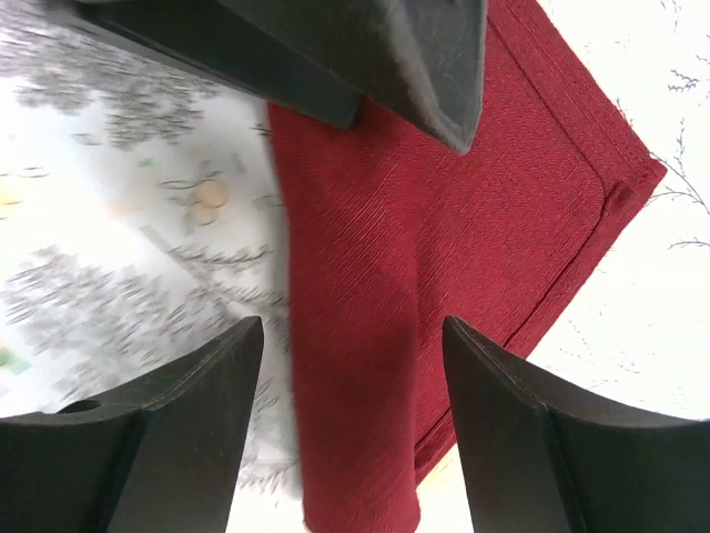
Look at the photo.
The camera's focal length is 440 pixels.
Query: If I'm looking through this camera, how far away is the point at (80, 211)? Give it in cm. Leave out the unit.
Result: 14
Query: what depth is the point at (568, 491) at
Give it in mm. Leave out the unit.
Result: 62
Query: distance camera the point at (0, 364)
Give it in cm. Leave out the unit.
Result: 15
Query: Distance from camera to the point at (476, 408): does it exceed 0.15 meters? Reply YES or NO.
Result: NO
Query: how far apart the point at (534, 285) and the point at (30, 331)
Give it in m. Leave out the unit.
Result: 0.20
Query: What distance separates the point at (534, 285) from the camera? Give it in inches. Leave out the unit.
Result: 8
